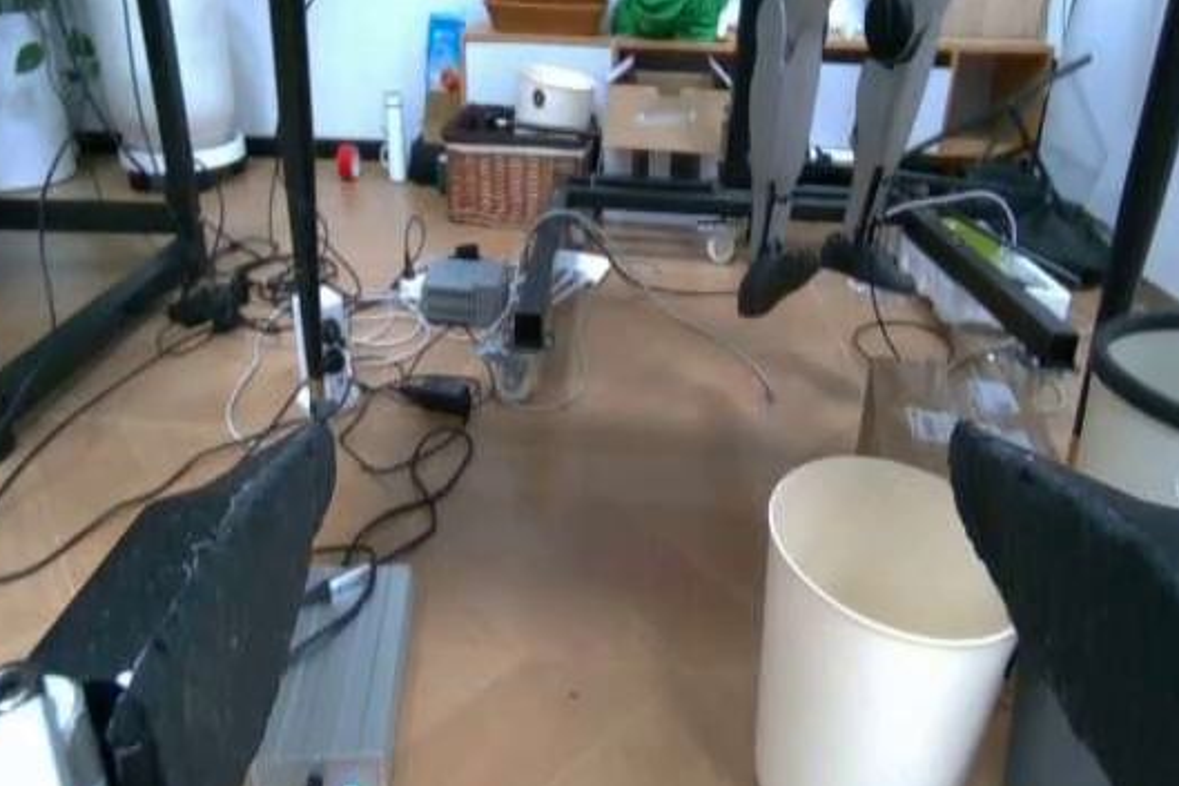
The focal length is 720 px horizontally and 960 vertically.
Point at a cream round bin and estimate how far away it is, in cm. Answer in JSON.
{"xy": [881, 657], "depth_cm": 55.5}
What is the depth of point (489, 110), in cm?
225.0
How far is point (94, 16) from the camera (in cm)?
217.3
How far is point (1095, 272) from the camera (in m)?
1.805
